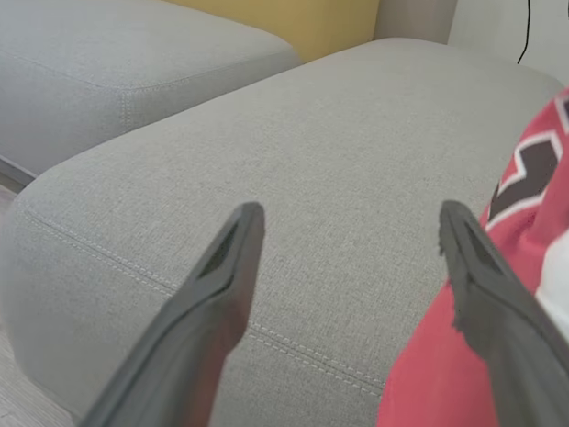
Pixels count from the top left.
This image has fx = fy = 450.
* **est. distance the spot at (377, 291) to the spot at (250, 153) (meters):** 0.23
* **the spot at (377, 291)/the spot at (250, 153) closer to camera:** spot at (377, 291)
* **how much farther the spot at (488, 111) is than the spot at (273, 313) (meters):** 0.35
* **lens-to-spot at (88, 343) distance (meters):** 0.46
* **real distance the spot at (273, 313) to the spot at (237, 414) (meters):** 0.08
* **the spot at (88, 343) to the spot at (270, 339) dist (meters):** 0.19
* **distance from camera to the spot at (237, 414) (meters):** 0.38
